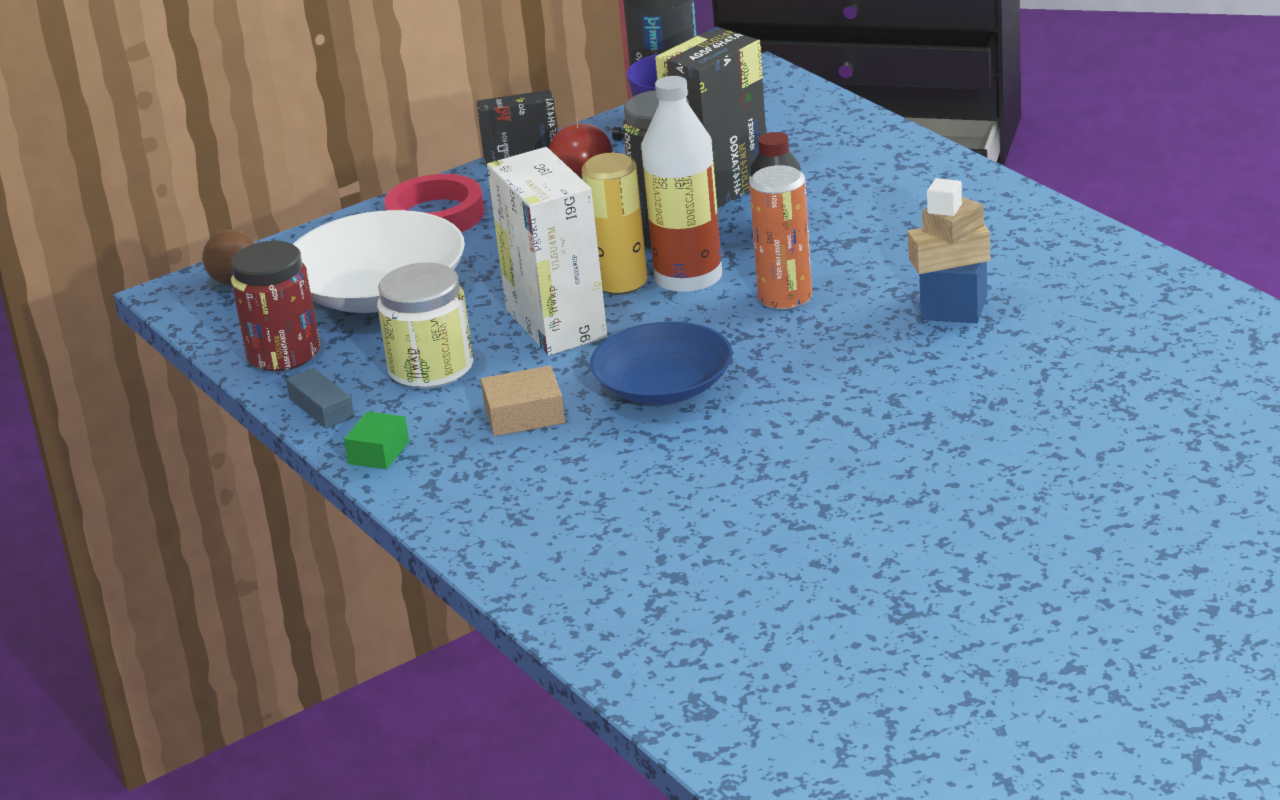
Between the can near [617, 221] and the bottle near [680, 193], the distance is 7 cm.
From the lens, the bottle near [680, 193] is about 252 cm away.
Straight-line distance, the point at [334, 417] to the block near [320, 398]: 2 cm.
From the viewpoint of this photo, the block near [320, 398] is 242 cm away.
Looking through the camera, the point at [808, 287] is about 252 cm away.
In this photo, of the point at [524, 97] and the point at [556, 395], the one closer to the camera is the point at [556, 395].
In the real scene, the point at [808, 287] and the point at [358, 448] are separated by 48 cm, point to point.
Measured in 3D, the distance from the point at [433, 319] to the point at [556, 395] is 14 cm.
